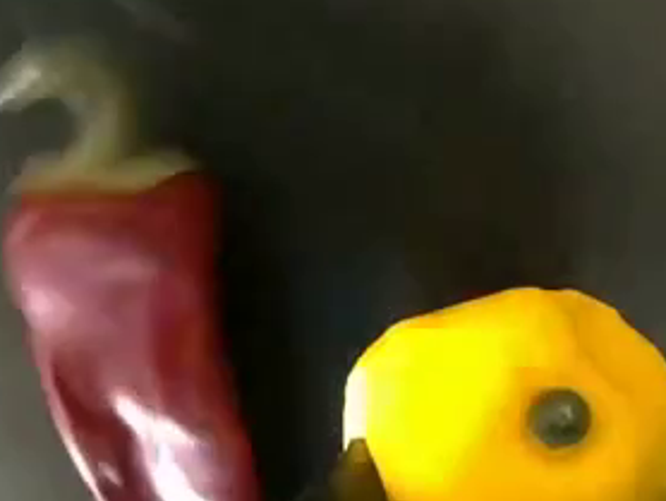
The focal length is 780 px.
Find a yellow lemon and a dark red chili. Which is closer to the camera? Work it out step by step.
Yellow lemon: pixel (513, 471), depth ≈ 8.3 cm
Dark red chili: pixel (132, 387), depth ≈ 13.8 cm
Compare the depths: 8.3 < 13.8
Closer: yellow lemon
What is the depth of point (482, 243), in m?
0.15
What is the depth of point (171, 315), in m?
0.13
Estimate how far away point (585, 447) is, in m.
0.08
